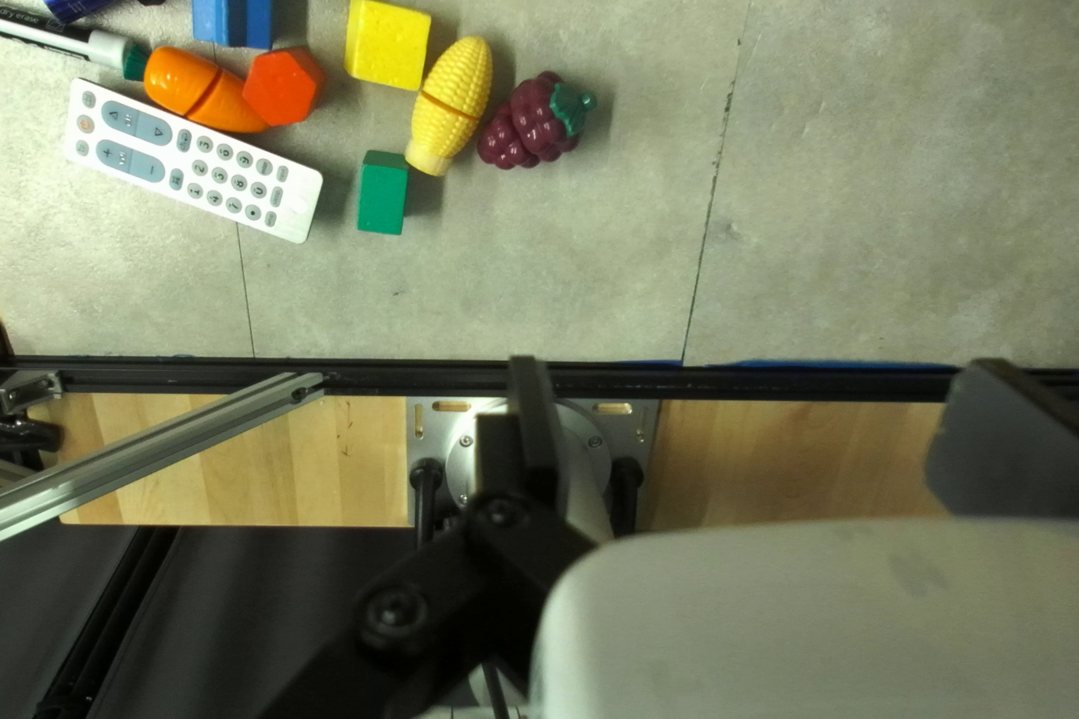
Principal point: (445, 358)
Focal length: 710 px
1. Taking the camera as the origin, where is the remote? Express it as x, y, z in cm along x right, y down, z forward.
(-17.1, -12.3, 41.8)
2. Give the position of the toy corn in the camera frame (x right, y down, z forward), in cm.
(0.2, -14.0, 39.1)
